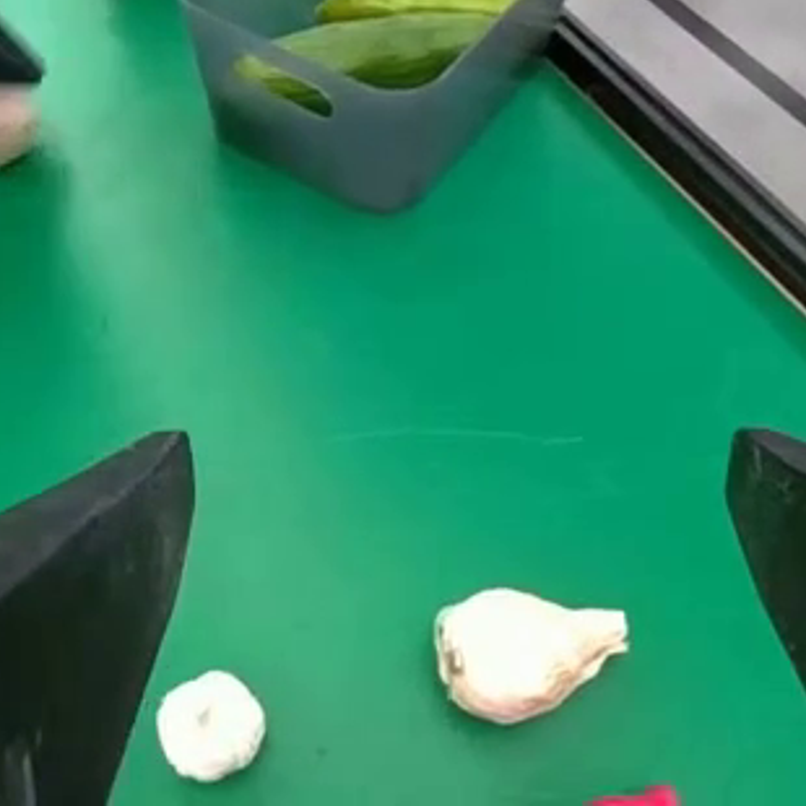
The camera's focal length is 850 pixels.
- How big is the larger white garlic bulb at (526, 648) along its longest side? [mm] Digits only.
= 55
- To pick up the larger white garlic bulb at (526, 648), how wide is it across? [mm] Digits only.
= 38
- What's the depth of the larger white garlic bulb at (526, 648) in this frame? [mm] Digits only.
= 268
